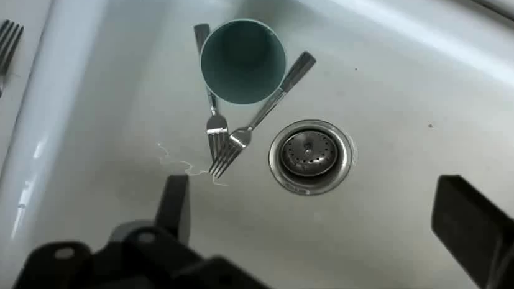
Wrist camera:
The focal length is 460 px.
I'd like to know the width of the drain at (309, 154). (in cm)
The physical width of the drain at (309, 154) comes out to 11.7 cm.
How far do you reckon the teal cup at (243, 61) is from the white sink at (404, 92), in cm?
Measured point to point, the teal cup at (243, 61) and the white sink at (404, 92) are 21.7 cm apart.
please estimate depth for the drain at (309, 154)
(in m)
The distance between the lens and the drain at (309, 154) is 0.648 m.
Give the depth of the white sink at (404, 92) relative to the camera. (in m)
The range from the camera to the white sink at (404, 92) is 0.595 m.
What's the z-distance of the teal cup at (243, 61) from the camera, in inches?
Looking through the camera, the teal cup at (243, 61) is about 22.1 in away.
